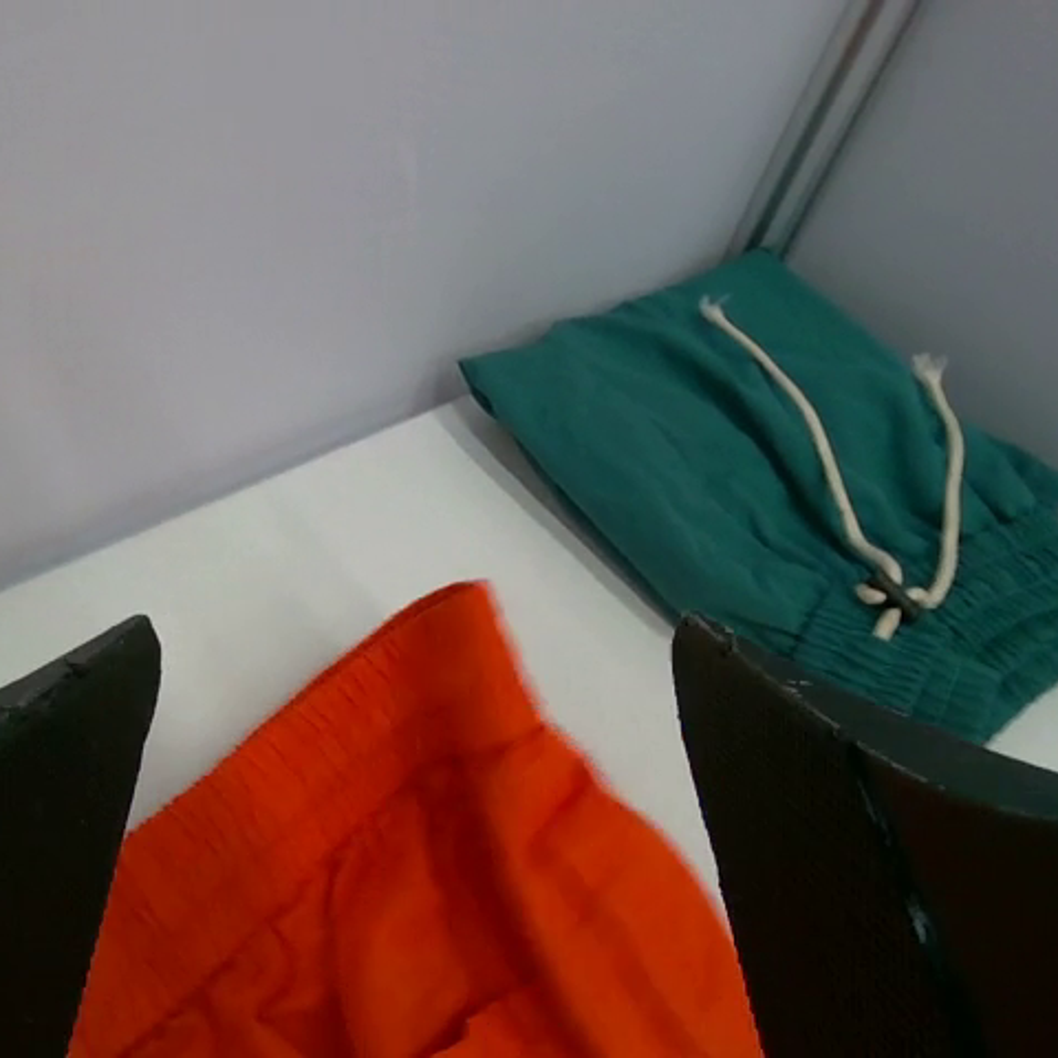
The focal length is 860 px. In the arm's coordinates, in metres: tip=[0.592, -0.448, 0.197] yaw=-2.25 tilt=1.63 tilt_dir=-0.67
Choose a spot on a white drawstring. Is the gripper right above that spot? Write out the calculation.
White drawstring: at (929, 369)
Where the gripper would land: (339, 931)
Offset right in the image ~ 0.296 m
Offset up in the image ~ 0.291 m
Image right, in the arm's axes = (cos(yaw), sin(yaw)) = (cos(-2.25), sin(-2.25)) = (-0.628, -0.778)
Image up, in the arm's axes = (-sin(yaw), cos(yaw)) = (0.778, -0.628)
Move = offset right * image right + offset up * image up = 0.296 * (-0.628, -0.778) + 0.291 * (0.778, -0.628) = (0.041, -0.413) m
Target = tip + move = (0.592, -0.448) + (0.041, -0.413) = (0.633, -0.861) m
Distance to move = sqrt(0.041**2 + (-0.413)**2) = 0.415 m
Lined up (within 0.02 m)? 0.415 >= 0.02, so no
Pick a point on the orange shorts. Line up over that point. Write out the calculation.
Orange shorts: at (404, 876)
Where the gripper would land: (339, 931)
Offset right in the image ~ 0.019 m
Offset up in the image ~ 0.016 m
Image right, in the arm's axes = (cos(yaw), sin(yaw)) = (cos(-2.25), sin(-2.25)) = (-0.628, -0.778)
Image up, in the arm's axes = (-sin(yaw), cos(yaw)) = (0.778, -0.628)
Move = offset right * image right + offset up * image up = 0.019 * (-0.628, -0.778) + 0.016 * (0.778, -0.628) = (0.001, -0.025) m
Target = tip + move = (0.592, -0.448) + (0.001, -0.025) = (0.593, -0.473) m
Distance to move = sqrt(0.001**2 + (-0.025)**2) = 0.025 m
Lined up before moving (within 0.02 m)? 0.025 >= 0.02, so no
